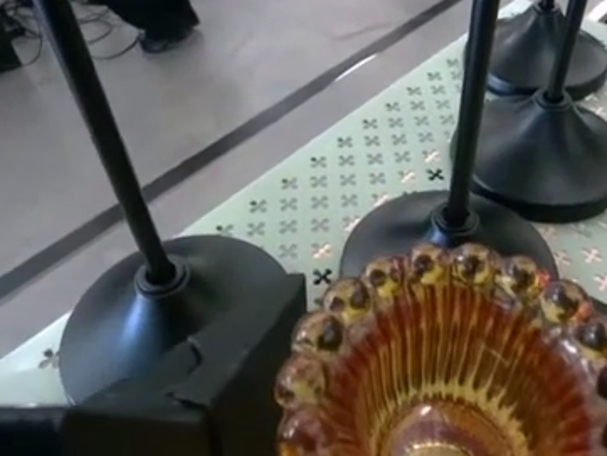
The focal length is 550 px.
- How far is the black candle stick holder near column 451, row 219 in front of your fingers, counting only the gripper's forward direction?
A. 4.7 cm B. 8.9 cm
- A. 4.7 cm
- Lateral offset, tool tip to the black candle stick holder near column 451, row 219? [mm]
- 13 mm right
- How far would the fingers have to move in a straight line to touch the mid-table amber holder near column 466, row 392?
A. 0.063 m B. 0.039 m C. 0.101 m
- B. 0.039 m
